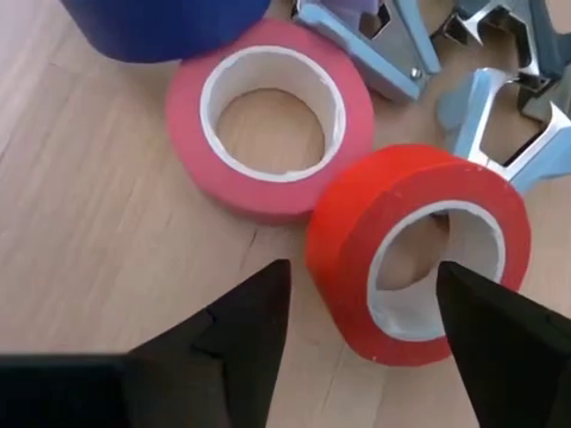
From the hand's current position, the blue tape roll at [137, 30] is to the left.
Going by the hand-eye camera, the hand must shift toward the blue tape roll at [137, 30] up.
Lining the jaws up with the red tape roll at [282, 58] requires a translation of 3cm to the left and 6cm up.
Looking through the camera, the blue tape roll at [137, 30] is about 10cm away.
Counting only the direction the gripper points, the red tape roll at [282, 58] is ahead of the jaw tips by 3cm.
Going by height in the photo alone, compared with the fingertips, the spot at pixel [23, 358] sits lower.
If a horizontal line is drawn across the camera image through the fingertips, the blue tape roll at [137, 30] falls above it.
